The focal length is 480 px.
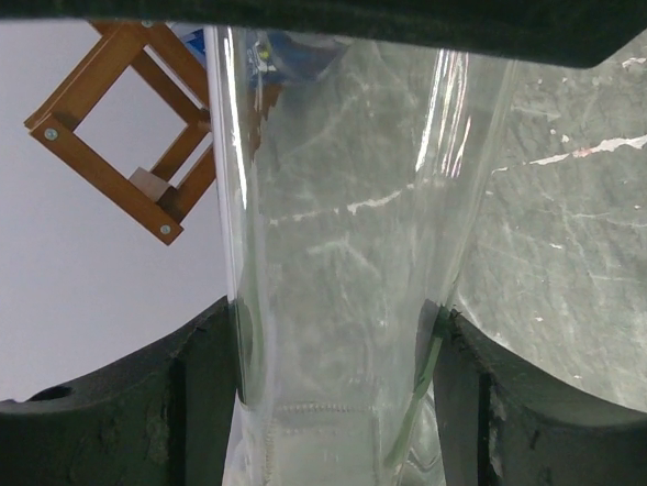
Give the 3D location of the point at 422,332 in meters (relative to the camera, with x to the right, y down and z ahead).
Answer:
(0.028, 0.025, 0.132)

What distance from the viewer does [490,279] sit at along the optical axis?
0.30 meters

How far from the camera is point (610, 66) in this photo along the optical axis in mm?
221

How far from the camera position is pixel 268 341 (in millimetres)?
128

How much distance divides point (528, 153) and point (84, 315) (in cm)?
54.8

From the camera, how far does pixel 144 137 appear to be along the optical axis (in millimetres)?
644

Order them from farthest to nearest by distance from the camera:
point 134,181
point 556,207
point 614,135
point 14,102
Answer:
1. point 14,102
2. point 134,181
3. point 556,207
4. point 614,135

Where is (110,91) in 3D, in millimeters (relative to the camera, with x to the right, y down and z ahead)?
(-270, -192, 627)

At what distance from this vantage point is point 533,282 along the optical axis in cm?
27.6

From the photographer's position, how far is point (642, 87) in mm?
210

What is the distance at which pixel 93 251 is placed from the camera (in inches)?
23.99

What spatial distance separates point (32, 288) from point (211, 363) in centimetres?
56.8

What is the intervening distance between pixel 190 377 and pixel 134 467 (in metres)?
0.03

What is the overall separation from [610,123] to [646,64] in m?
0.03

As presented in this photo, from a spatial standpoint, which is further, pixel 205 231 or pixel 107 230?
pixel 205 231

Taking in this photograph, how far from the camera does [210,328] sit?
4.57 inches

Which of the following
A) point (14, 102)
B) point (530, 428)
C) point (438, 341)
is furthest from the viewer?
point (14, 102)

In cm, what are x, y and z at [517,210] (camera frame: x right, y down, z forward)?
(11.8, -2.0, 27.9)

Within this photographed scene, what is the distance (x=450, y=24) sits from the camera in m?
0.06

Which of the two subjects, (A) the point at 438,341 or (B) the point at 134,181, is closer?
(A) the point at 438,341

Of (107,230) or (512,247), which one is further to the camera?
(107,230)

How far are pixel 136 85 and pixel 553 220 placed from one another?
569 millimetres

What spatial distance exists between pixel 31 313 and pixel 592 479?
64.7cm
